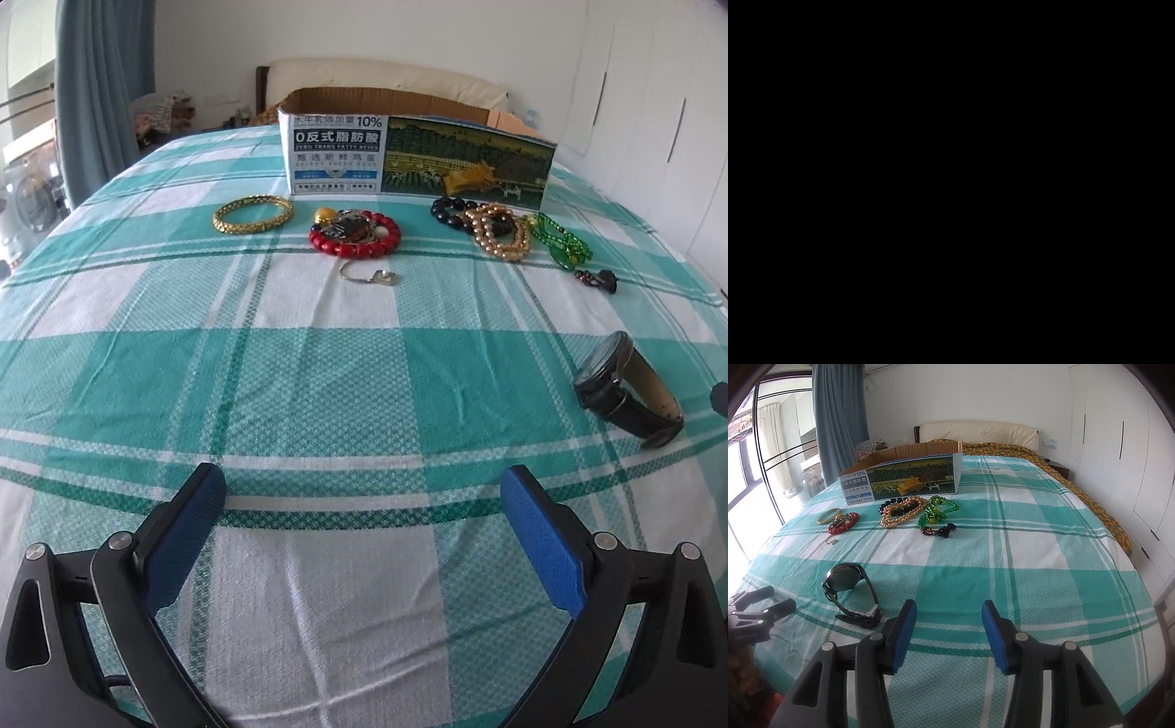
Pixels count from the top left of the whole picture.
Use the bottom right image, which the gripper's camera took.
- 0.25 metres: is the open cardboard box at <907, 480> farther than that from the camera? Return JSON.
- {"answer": true}
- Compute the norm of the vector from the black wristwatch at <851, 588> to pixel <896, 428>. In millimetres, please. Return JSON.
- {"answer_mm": 2724}
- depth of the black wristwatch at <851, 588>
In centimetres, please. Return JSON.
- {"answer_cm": 17.3}
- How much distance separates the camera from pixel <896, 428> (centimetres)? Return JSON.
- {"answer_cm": 194.9}
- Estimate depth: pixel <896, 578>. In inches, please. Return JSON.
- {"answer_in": 7.3}
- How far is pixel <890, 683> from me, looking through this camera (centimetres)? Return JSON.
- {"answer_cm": 10.3}
